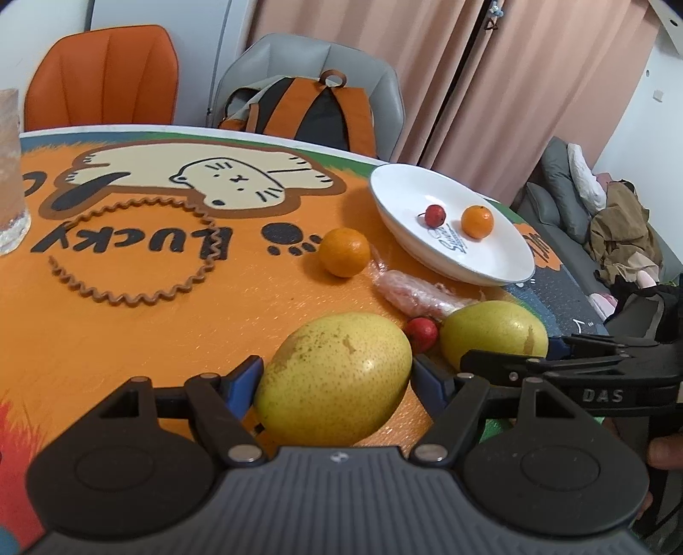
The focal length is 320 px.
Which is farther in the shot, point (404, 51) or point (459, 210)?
point (404, 51)

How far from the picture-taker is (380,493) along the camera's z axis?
0.048 metres

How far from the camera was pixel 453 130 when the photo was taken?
1489 mm

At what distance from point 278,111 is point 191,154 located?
13.86 inches

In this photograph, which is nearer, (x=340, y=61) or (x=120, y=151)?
(x=120, y=151)

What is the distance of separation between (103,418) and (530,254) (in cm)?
39.1

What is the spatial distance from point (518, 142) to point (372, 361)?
2028 millimetres

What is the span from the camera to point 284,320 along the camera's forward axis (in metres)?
0.209

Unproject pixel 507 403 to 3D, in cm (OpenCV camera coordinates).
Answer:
(5.3, 3.7, 8.5)

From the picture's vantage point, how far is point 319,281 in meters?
0.245

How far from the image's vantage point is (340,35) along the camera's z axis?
1.108m

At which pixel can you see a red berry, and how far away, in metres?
(422, 334), 0.209 metres

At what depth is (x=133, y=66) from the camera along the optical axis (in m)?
0.603

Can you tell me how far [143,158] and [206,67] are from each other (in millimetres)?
721

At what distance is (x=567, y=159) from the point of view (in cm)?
165.9

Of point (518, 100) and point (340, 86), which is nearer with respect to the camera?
point (340, 86)

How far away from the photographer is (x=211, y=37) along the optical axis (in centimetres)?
69.3

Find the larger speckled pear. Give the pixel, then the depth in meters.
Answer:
(337,380), 0.122 meters

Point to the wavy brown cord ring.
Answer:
[137, 252]

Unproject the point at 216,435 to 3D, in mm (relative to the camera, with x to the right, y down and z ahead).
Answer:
(-28, 35, 64)
